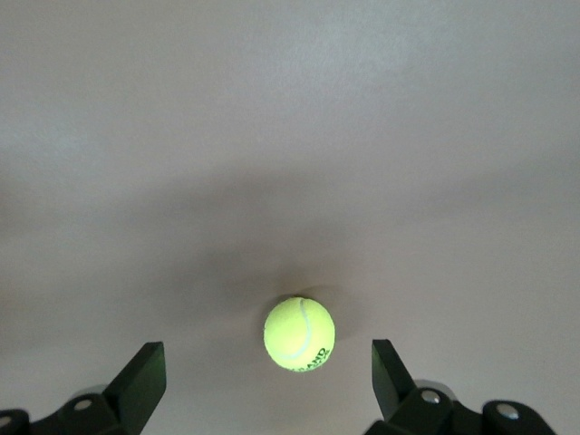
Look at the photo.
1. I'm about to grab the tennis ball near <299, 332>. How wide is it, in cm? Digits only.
6.4
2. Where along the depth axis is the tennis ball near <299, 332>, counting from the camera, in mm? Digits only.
305
